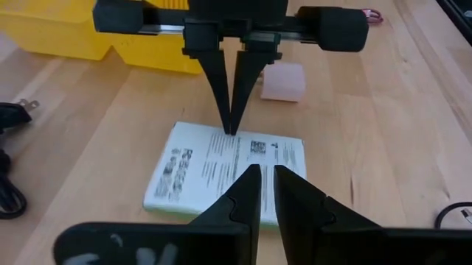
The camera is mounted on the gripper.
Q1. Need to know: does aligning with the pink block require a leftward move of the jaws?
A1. Nope

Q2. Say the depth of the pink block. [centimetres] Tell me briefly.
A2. Along the camera's viewing axis, the pink block is 23.7 centimeters out.

